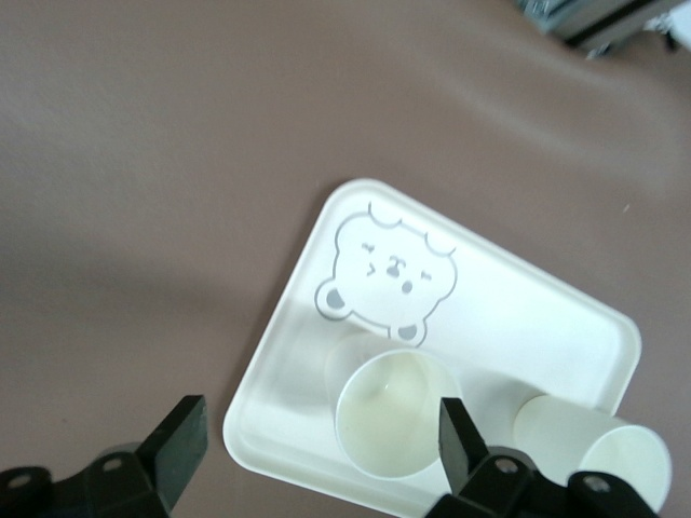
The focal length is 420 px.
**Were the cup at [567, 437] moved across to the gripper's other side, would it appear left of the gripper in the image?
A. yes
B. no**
A.

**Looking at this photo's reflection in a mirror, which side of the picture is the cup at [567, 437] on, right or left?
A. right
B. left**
B.

